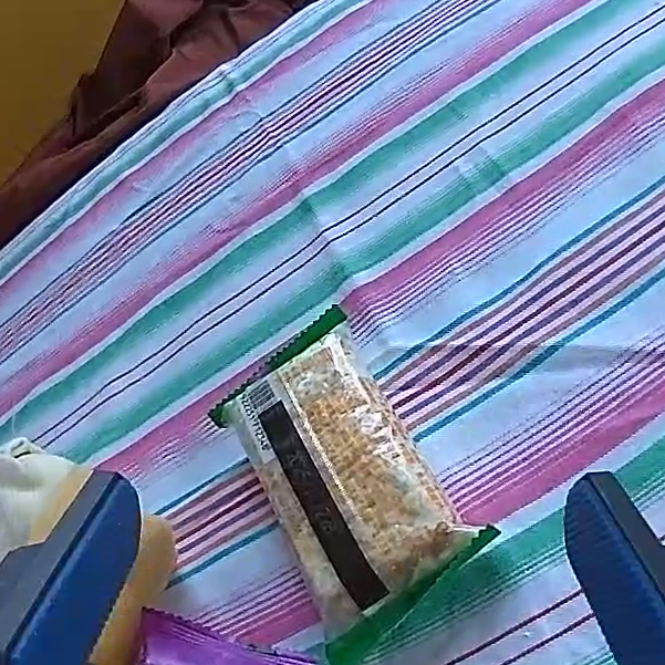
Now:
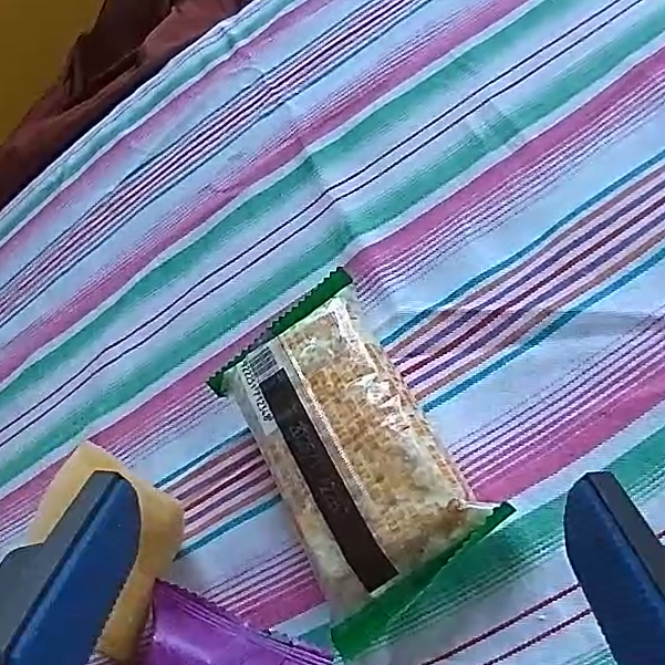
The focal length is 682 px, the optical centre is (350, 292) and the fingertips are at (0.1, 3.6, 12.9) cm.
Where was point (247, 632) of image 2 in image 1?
[242, 650]
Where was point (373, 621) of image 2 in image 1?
[365, 638]
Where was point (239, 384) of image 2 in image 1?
[238, 415]
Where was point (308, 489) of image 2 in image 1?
[303, 514]
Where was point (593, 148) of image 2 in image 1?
[575, 191]
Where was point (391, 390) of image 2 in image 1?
[383, 420]
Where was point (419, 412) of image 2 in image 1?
[409, 441]
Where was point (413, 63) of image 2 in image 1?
[405, 109]
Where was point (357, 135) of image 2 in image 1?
[352, 178]
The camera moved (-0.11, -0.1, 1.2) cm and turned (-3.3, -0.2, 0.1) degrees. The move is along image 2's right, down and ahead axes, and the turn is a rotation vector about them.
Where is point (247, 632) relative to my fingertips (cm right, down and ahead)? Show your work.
Same point in image 1: (242, 650)
Lens distortion: too large to triangulate
Depth by eye ≈ 17.7 cm
Right of the camera ≈ -3.0 cm
Down from the camera ≈ 9.8 cm
From the fingertips = (right, down, depth) − fingertips = (-3.0, 9.8, 17.7) − (0.1, 3.6, 12.9) = (-3.1, 6.2, 4.8) cm
Between the fingers? no
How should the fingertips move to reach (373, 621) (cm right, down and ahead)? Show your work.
Same point in image 1: (365, 638)
Lens distortion: too large to triangulate
Depth by eye ≈ 17.2 cm
Right of the camera ≈ 0.6 cm
Down from the camera ≈ 9.1 cm
From the fingertips = (right, down, depth) − fingertips = (0.6, 9.1, 17.2) − (0.1, 3.6, 12.9) = (0.5, 5.5, 4.3) cm
Between the fingers? no
